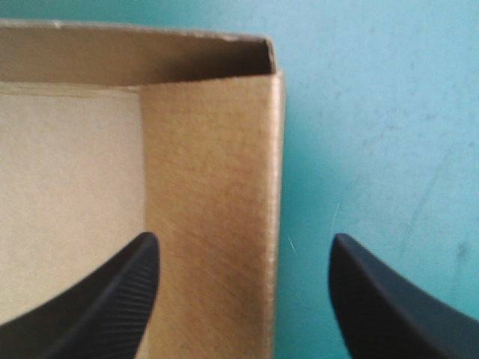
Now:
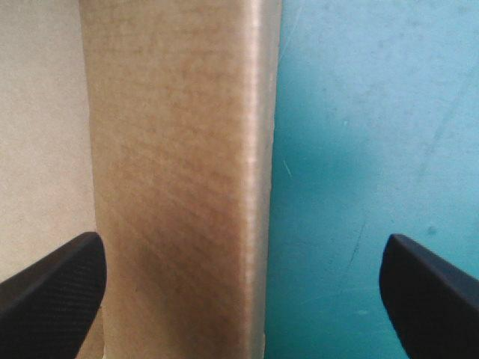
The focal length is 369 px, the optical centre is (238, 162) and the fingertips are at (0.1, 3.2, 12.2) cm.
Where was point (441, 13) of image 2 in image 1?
[412, 120]
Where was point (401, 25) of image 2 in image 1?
[381, 129]
